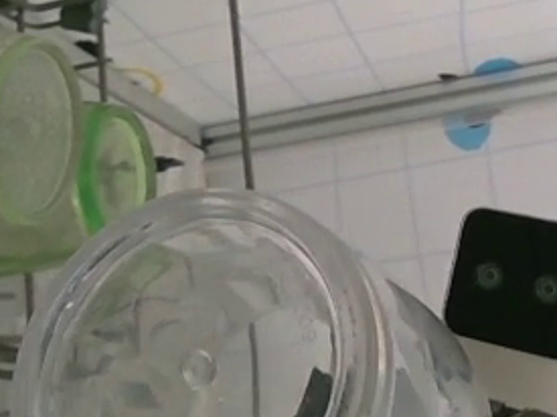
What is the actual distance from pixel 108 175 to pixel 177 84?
42.1 centimetres

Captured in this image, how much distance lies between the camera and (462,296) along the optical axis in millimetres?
242

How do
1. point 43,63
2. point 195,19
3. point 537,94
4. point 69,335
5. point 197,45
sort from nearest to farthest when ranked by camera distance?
1. point 69,335
2. point 43,63
3. point 195,19
4. point 197,45
5. point 537,94

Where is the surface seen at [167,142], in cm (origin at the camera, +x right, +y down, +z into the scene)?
(-10.1, -6.1, 73.6)

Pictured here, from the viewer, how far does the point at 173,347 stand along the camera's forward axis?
4.97 inches

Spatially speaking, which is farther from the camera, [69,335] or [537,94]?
[537,94]

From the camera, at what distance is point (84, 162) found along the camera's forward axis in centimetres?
31.4

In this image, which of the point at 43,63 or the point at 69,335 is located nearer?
the point at 69,335

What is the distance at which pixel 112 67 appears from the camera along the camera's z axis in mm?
693

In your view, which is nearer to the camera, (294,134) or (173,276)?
(173,276)

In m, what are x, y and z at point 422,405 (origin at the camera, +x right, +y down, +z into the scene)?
(0.024, 0.033, 0.132)

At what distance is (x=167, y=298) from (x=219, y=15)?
1.702 feet

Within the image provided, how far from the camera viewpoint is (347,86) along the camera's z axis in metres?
0.80

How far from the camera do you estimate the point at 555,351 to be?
23.0 cm

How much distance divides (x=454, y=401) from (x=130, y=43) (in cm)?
56.1

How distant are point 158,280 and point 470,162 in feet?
2.35

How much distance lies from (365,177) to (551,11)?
26.6 centimetres

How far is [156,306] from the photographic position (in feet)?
0.42

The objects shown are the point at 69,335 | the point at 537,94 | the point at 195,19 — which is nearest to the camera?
the point at 69,335

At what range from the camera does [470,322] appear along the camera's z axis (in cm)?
24.0

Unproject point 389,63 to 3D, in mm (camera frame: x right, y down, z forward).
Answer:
(107, -138, 748)

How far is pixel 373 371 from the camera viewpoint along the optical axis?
11.7 cm

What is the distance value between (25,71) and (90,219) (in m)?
0.09
